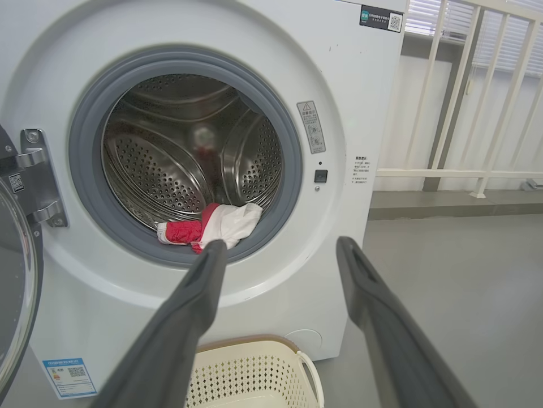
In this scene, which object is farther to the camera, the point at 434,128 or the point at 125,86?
the point at 434,128

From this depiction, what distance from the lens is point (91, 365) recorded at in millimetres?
516

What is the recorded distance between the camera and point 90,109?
38.2 centimetres

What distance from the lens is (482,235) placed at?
135.9 cm

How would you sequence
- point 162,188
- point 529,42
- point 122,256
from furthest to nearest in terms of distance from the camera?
point 529,42 > point 162,188 > point 122,256

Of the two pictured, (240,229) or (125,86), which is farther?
(240,229)

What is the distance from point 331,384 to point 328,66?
65.2 centimetres

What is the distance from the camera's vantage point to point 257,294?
523mm

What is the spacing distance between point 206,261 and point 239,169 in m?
0.740

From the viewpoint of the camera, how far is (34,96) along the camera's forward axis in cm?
36.7

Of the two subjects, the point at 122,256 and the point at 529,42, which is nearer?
the point at 122,256

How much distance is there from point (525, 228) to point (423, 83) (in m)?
1.018

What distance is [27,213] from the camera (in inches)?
14.23

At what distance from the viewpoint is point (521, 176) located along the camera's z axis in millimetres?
1761

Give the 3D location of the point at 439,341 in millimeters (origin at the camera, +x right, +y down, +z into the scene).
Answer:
(475, 390, 724)

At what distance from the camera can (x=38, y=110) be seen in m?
0.374

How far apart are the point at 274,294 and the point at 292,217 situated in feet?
0.520

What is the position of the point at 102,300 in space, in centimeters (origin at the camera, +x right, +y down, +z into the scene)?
(-28.2, 16.1, 46.8)

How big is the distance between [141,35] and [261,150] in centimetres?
47.8

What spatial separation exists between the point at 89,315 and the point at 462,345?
0.904m

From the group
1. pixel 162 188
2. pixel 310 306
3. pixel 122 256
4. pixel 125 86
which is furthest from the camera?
pixel 162 188

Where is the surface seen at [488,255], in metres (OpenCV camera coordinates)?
(0.991, 0.233, 1.173)

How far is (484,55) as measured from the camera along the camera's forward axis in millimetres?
1499
